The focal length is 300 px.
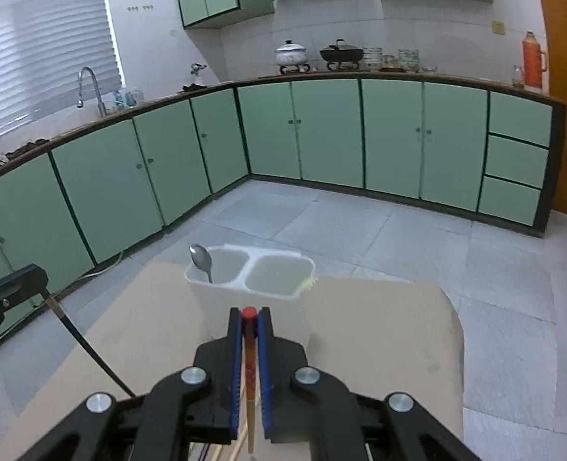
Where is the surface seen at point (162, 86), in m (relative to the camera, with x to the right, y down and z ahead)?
(-0.915, -1.151, 2.057)

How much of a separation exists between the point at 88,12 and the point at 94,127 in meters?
1.095

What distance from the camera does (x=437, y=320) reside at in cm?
39.1

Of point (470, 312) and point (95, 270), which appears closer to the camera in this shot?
point (470, 312)

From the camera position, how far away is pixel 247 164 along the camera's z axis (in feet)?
7.559

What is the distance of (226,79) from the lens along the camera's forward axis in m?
2.574

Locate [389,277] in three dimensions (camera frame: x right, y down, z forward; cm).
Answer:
(45.6, 19.6, 122.7)

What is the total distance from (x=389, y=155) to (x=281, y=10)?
1499 millimetres

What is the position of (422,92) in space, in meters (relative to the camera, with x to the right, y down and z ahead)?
(0.750, -0.724, 1.359)

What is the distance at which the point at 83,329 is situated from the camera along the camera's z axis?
108.8 centimetres

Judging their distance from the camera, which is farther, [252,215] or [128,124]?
[252,215]

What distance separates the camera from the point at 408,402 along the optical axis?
0.205ft

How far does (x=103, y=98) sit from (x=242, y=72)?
4.257 feet

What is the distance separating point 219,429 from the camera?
58 mm

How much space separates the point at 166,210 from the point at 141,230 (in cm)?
20.1

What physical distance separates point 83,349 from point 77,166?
3.897ft

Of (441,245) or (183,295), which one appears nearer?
(183,295)

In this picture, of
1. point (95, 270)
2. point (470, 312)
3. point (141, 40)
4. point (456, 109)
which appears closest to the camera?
point (470, 312)

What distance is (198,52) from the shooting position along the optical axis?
7.339ft

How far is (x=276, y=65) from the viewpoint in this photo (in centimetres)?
229.7

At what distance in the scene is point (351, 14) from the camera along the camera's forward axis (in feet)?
5.720

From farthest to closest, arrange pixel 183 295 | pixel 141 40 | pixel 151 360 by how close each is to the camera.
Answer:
pixel 141 40 > pixel 183 295 > pixel 151 360

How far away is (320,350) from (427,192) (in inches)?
60.28
